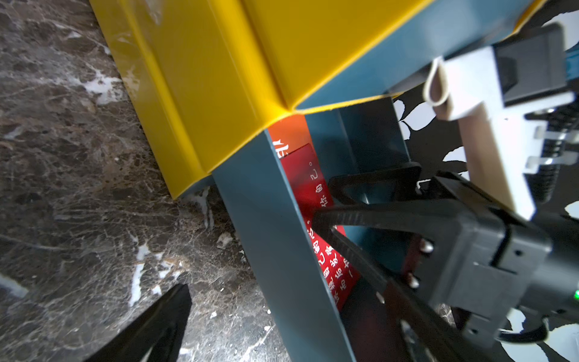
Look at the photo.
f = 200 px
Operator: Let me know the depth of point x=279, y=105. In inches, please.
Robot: approx. 3 in
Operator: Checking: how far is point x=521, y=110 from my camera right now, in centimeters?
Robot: approx. 9 cm
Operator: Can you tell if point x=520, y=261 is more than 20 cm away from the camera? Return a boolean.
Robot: false
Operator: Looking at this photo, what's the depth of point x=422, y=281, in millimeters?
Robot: approx. 98 mm
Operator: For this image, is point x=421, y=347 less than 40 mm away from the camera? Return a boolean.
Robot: false
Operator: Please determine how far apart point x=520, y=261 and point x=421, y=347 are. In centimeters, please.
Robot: approx. 6 cm
